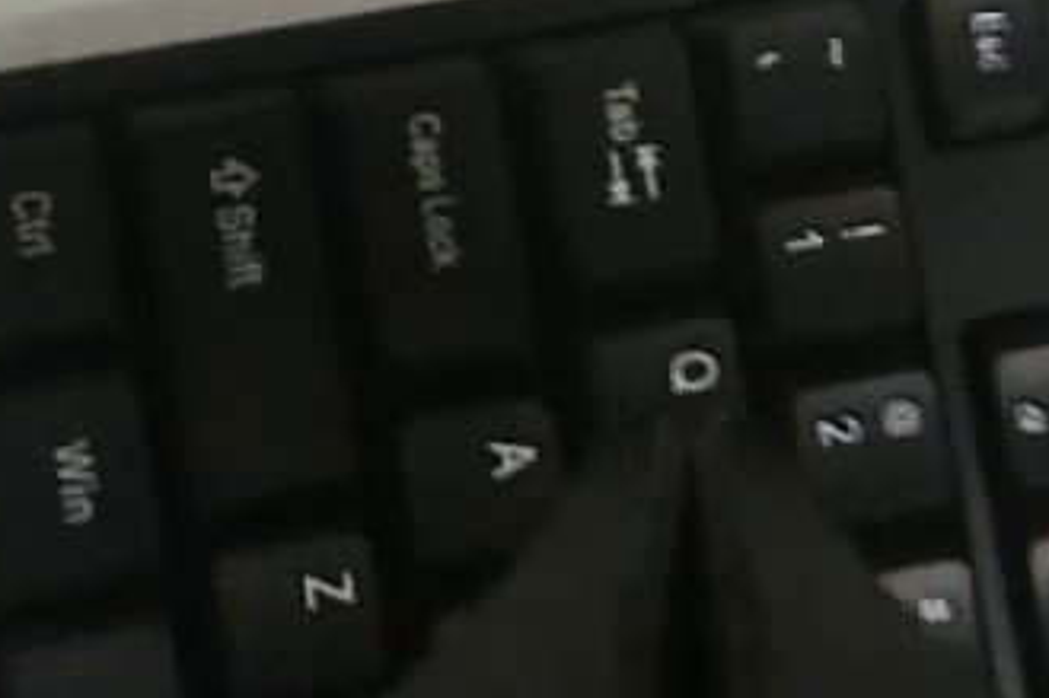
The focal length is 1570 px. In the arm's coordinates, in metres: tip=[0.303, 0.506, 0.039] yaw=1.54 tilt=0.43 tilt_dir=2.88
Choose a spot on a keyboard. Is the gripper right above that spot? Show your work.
Keyboard: at (205, 355)
Where the gripper would land: (621, 516)
Gap right in the picture ≈ -0.042 m
Gap up in the picture ≈ 0.017 m
Picture right, in the arm's axes = (cos(yaw), sin(yaw)) = (cos(1.54), sin(1.54)) = (0.031, 1.000)
Picture up, in the arm's axes = (-sin(yaw), cos(yaw)) = (-1.000, 0.031)
Move = gap right × picture right + gap up × picture up = -0.042 × (0.031, 1.000) + 0.017 × (-1.000, 0.031) = (-0.018, -0.041) m
Target = tip + move = (0.303, 0.506) + (-0.018, -0.041) = (0.285, 0.465) m
Length of the move = √((-0.018)² + (-0.041)²) = 0.045 m
Lined up (within 0.02 m)? 0.045 ≥ 0.02, so no
